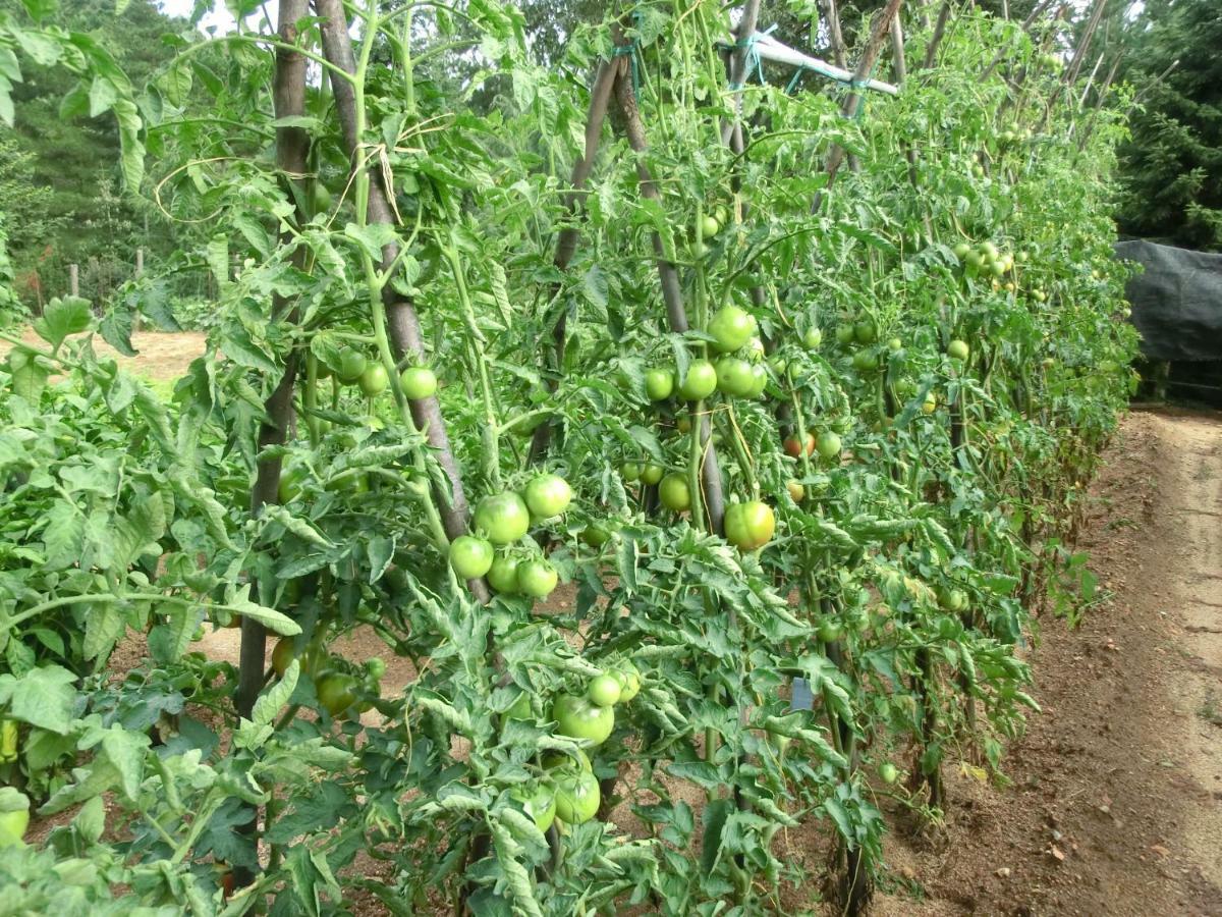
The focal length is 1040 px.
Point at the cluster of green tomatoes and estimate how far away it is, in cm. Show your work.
Pixel: (581, 725)
Opposite edges: (540, 830), (617, 662)
Span in pixels = √((617 - 540)² + (830 - 662)²) = 185 px
Real span ≈ 20.6 cm
Distance from the camera = focal length × real span / span in pixels = 1040 × 20.6 / 185 = 115.8 cm
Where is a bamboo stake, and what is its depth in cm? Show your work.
Pixel: (670, 287)
Opposite edges: (622, 74), (721, 530)
Span in pixels = √((721 - 622)² + (530 - 74)²) = 467 px
Real span ≈ 65.1 cm
Distance from the camera = focal length × real span / span in pixels = 1040 × 65.1 / 467 = 145.0 cm
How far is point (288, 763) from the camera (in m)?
1.033
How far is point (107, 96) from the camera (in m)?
0.916
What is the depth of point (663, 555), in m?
1.306
